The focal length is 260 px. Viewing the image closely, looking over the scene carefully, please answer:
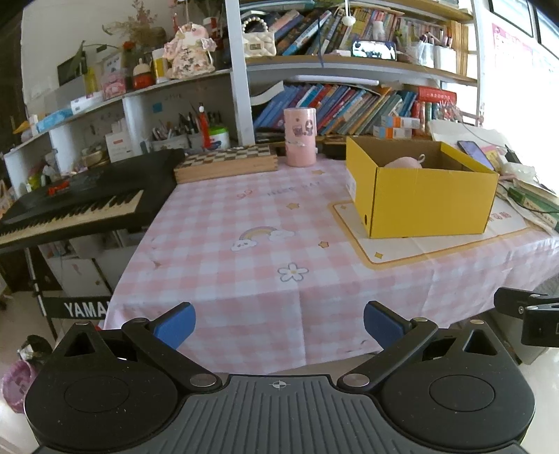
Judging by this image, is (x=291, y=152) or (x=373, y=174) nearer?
(x=373, y=174)

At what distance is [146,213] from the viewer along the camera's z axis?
1.755 ft

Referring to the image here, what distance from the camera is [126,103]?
698mm

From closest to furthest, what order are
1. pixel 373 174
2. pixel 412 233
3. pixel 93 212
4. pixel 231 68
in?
pixel 373 174
pixel 412 233
pixel 93 212
pixel 231 68

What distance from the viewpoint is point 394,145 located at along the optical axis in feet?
1.637

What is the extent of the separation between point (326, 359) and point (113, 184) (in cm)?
72.7

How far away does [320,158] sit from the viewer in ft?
2.499

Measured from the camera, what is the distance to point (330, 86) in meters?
0.771

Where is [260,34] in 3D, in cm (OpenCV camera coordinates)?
(-6.3, -61.7, 60.2)

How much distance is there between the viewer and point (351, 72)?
81.6 cm

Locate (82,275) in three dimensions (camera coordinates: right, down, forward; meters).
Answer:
(-0.993, 0.170, 1.021)

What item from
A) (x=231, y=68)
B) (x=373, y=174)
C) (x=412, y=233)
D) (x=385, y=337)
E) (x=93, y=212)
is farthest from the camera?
(x=231, y=68)

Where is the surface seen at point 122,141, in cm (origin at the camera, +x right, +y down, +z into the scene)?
(-59.2, -37.1, 79.1)

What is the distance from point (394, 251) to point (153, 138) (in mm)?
925

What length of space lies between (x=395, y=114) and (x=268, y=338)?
893mm

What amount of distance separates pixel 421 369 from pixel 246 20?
35.04 inches

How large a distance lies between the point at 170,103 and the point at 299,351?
40.72 inches

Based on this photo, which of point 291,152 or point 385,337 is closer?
point 385,337

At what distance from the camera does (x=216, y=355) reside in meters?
0.380

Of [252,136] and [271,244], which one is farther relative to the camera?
[252,136]

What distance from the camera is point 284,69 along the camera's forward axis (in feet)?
2.753

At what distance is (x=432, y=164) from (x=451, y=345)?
575 mm

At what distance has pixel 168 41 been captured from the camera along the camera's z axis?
0.694m
